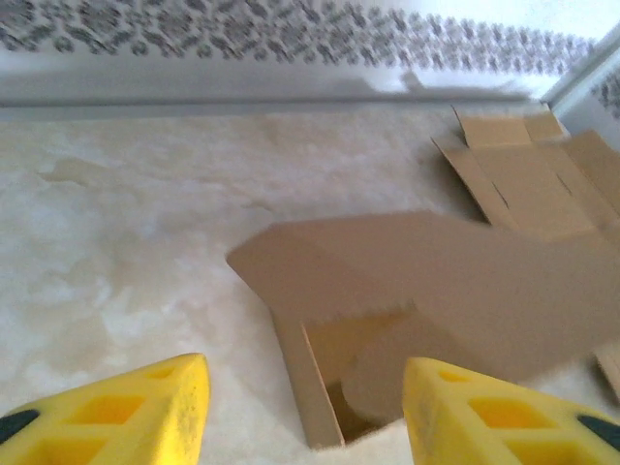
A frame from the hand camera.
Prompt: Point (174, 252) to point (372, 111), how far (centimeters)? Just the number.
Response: 31.3

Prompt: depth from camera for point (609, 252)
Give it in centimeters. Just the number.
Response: 49.9

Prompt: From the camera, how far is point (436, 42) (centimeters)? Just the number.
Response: 48.2

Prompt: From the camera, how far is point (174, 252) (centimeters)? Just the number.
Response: 30.2

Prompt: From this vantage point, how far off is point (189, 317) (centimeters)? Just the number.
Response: 28.0

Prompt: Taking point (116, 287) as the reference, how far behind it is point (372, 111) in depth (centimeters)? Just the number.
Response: 21.0

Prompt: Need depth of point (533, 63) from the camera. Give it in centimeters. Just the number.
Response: 60.6

